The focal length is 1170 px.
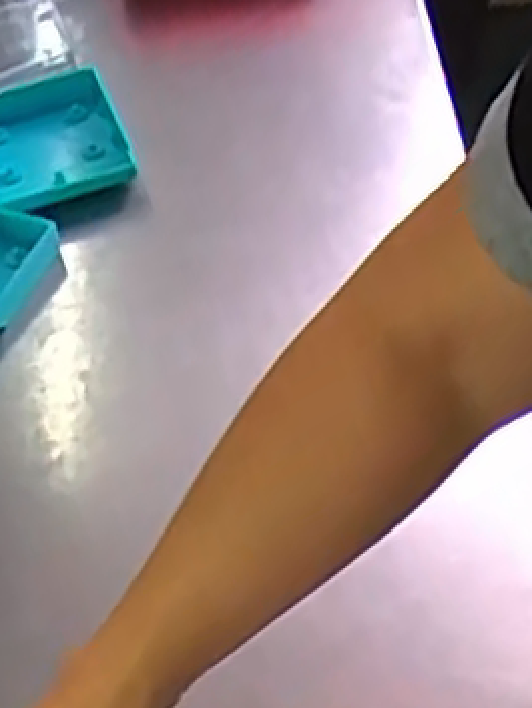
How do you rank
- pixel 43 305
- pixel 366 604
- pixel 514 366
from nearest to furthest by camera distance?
pixel 514 366 → pixel 366 604 → pixel 43 305

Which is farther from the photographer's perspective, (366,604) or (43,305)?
(43,305)

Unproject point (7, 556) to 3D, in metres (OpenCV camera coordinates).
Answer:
(-0.145, 0.113, 0.646)

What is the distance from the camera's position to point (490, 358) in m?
0.417

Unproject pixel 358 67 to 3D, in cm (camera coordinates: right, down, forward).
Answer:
(6.8, -21.0, 92.1)

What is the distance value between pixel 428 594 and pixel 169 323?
246mm

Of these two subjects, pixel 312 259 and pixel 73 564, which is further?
pixel 312 259

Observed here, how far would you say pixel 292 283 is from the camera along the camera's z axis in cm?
76.6

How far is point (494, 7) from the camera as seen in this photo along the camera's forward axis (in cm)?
214.8

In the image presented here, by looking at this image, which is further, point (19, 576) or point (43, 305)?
point (43, 305)

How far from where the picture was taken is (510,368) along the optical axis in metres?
0.421

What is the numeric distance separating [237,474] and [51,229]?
0.378 m

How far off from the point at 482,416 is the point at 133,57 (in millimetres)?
554

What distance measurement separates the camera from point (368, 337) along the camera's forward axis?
0.422m

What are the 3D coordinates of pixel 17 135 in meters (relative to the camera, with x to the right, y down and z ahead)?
(-0.174, -0.150, 0.851)

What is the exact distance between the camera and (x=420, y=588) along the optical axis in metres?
0.601

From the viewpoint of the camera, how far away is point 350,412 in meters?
0.426

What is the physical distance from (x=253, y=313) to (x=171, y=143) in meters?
0.167

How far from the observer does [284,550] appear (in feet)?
1.434

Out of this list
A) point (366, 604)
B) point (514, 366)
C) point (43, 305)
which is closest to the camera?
point (514, 366)

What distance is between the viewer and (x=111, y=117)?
0.853m

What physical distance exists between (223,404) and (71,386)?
92 mm

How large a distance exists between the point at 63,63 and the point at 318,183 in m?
0.202
